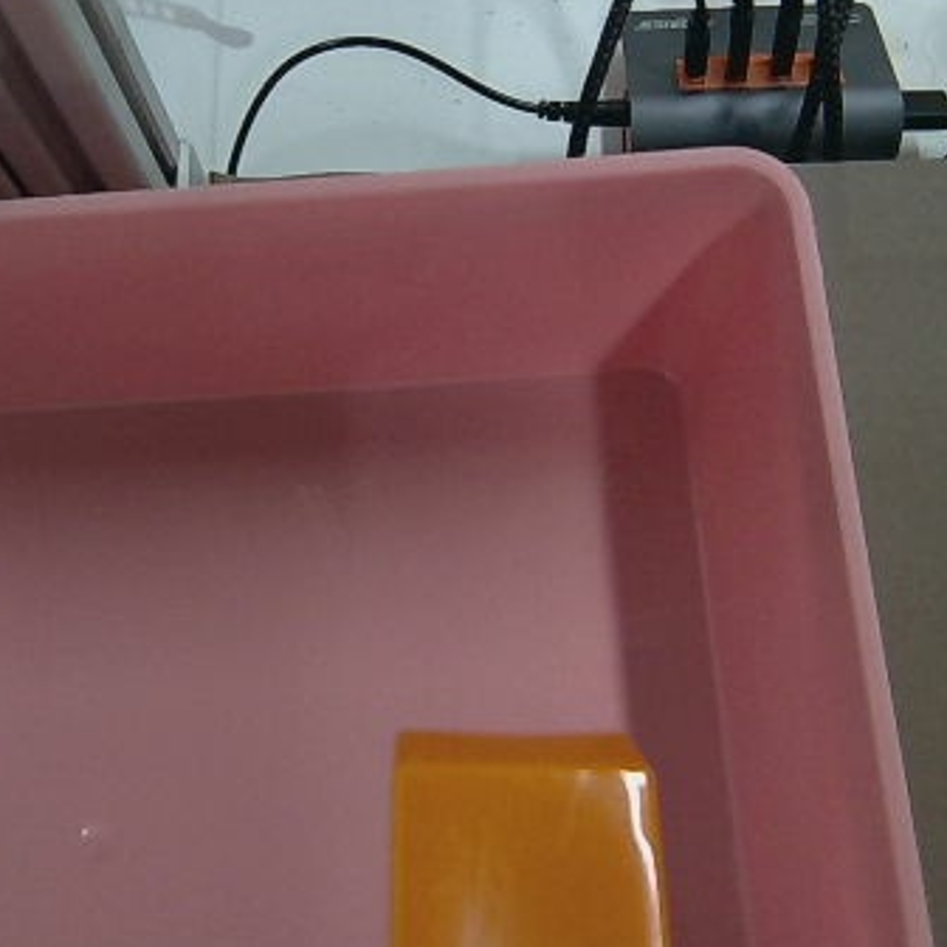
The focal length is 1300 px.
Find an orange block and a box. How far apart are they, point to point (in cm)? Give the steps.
Orange block: at (525, 838), depth ≈ 13.7 cm
Box: at (1, 567), depth ≈ 33.4 cm
Difference in the image plane ≈ 11.9 cm
Depth difference = 33.4 - 13.7 = 19.7 cm
Distance = sqrt(difference in the image plane^2 + depth difference^2) = sqrt(11.9^2 + 19.7^2) = 23.0 cm
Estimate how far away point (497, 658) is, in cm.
32.0
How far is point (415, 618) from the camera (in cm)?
32.5
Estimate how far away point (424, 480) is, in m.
0.337
